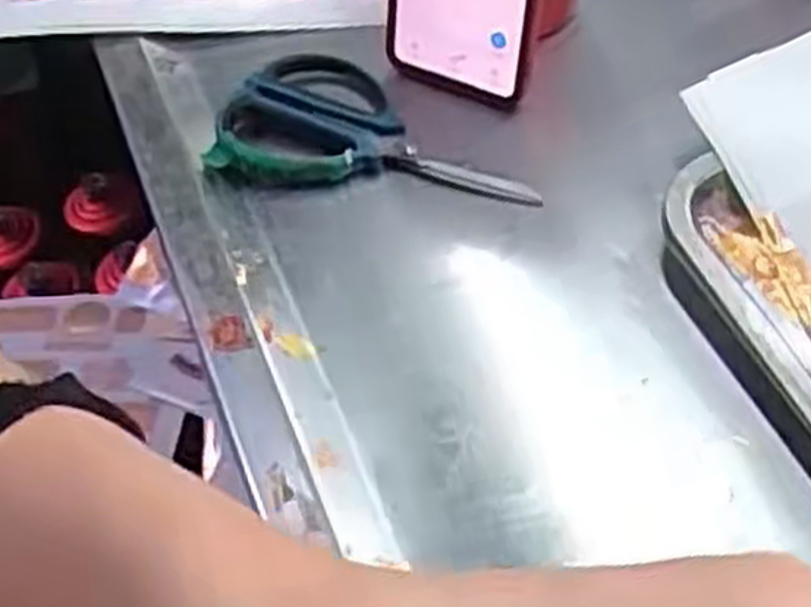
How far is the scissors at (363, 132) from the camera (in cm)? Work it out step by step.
Opposite edges: (202, 166), (536, 192)
Actual size across the view ≈ 16.6 cm
Size in the image = √((536 − 202)² + (192 − 166)²) = 335 px
Focal length ≈ 1110 px
Depth = focal length × actual size ÷ size in the image = 1110 × 16.6 ÷ 335 = 55.0 cm
